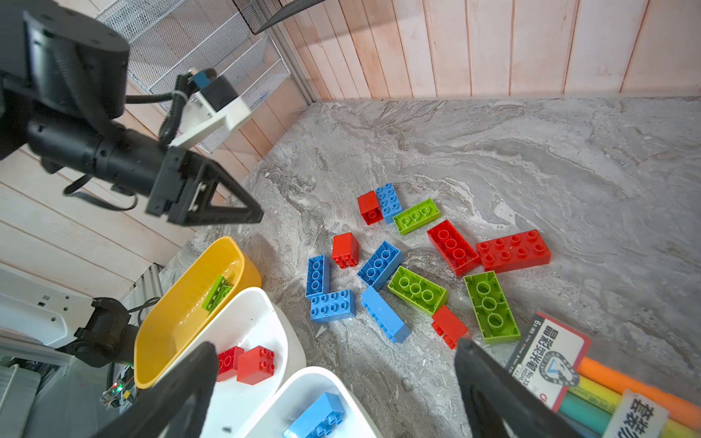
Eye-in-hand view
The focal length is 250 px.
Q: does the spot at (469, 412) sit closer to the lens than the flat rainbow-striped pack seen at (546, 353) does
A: Yep.
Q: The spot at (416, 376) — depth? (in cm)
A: 27.0 centimetres.
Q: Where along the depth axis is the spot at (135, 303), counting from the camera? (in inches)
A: 26.2 inches.
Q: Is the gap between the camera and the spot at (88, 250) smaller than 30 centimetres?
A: Nope.
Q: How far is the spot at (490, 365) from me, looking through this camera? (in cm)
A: 7.6 centimetres.
